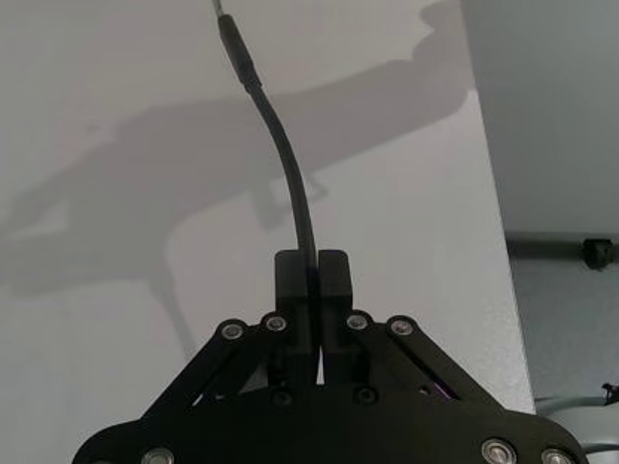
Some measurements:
What's the distance to the surface at (29, 100) from the camera position?
(A) 0.381 m
(B) 0.821 m

A

Measure the surface at (246, 384) to the surface at (92, 424), straight line.
(A) 0.203 m
(B) 0.055 m
(C) 0.085 m
(D) 0.131 m

D

Is the surface at (119, 295) set back farther from the camera than the surface at (92, 424)?
(A) No
(B) Yes

B

Of the surface at (536, 301) and the surface at (88, 40), which one is farther from the camera?
(A) the surface at (88, 40)
(B) the surface at (536, 301)

B

Of the surface at (563, 60) and the surface at (246, 384), which one is farther from the camera?
(A) the surface at (563, 60)
(B) the surface at (246, 384)

A

